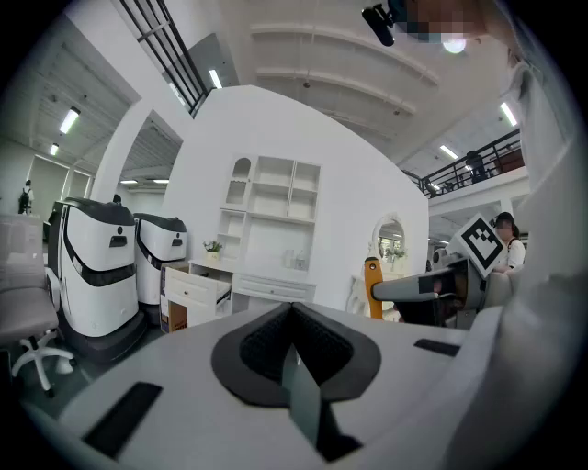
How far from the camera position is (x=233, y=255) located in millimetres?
1509

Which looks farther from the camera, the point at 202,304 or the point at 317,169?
the point at 317,169

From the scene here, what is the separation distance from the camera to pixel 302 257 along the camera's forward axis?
1.38 m

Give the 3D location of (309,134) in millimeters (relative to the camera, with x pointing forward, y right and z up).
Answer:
(1665, 228, 1401)

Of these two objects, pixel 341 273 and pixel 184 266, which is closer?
pixel 184 266

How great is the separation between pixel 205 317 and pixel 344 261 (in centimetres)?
150.5

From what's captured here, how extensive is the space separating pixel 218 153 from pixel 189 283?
5.621ft

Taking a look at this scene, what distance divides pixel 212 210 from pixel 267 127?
4.528 feet

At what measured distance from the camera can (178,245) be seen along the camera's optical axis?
119.7cm

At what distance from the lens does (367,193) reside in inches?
64.79

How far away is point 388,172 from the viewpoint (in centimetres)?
170.4

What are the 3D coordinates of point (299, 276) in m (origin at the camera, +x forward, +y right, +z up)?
(1.123, 0.060, -0.346)

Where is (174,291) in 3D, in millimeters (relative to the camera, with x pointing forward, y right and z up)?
(678, -744, -354)

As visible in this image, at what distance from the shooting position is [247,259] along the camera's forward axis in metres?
1.51

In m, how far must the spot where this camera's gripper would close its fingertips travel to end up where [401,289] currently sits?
0.13

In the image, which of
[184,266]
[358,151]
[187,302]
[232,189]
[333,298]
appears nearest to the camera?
[187,302]

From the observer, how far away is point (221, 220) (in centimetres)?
135.2

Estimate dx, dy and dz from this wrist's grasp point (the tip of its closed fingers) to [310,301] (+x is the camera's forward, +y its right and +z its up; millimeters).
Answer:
(847, 126, -435)

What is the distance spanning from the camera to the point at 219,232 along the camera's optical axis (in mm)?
1317

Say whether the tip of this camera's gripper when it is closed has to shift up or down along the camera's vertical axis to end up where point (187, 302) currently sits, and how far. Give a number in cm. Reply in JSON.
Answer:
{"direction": "down", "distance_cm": 35.6}

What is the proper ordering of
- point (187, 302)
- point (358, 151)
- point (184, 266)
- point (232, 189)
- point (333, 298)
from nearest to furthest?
1. point (187, 302)
2. point (184, 266)
3. point (232, 189)
4. point (333, 298)
5. point (358, 151)

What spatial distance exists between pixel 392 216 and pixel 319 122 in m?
1.70

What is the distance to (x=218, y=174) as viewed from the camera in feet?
5.15

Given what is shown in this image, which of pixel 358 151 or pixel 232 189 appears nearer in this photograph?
pixel 232 189

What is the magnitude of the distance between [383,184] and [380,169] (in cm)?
25.0

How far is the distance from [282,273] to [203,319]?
0.78 m

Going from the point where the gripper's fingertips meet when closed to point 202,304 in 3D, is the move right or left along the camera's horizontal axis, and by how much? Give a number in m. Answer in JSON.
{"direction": "left", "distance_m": 0.536}
